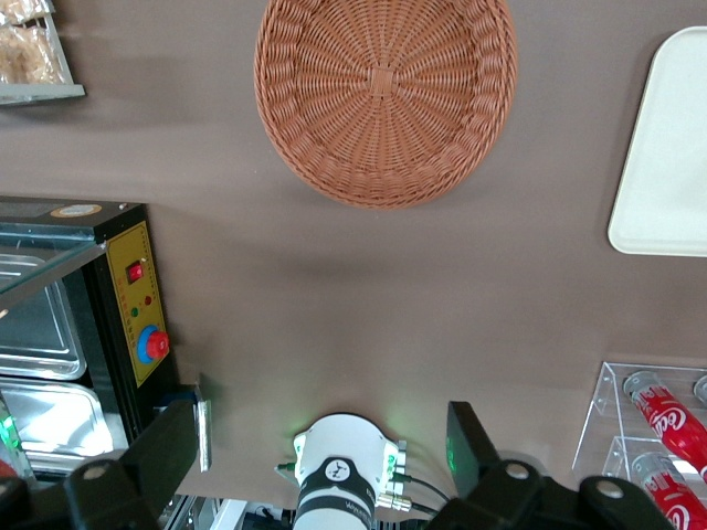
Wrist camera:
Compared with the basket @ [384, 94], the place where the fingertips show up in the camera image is lower.
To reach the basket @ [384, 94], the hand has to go right.
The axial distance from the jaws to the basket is 39.7cm.
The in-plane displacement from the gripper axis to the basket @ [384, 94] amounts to 4.9cm right and 20.5cm up.
